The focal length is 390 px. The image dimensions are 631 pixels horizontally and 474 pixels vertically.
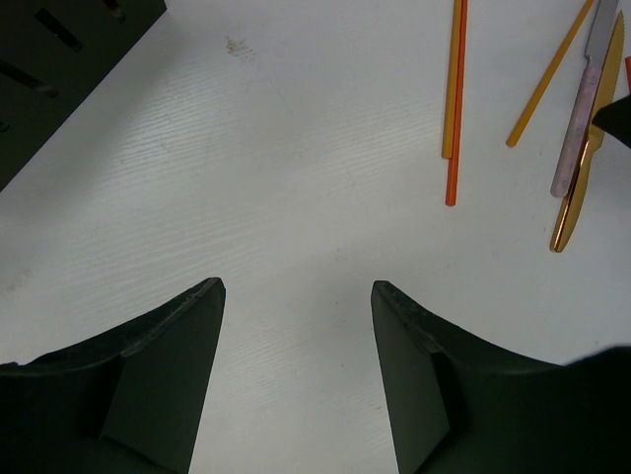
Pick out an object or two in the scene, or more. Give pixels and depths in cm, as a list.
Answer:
- black caddy (59, 59): 21.0 cm

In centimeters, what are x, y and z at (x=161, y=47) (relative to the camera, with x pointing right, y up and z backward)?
(-10.7, 13.8, -27.1)

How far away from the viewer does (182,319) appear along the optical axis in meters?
0.107

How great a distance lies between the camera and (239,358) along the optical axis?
0.308 meters

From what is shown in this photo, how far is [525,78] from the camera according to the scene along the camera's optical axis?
323mm

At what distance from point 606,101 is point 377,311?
342 millimetres

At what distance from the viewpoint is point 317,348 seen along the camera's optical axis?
1.045ft

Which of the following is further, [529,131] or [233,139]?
[529,131]

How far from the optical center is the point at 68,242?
0.275 m

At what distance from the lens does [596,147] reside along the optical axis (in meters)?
0.342

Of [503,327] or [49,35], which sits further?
[503,327]

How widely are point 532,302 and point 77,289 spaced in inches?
15.03

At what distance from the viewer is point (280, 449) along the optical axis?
32.3 centimetres

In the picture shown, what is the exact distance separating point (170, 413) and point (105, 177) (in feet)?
0.747

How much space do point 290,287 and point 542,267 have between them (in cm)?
23.1

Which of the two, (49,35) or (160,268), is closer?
(49,35)

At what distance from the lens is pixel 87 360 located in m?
0.072

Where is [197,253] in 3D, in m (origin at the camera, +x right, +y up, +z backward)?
(-0.087, -0.008, -0.292)
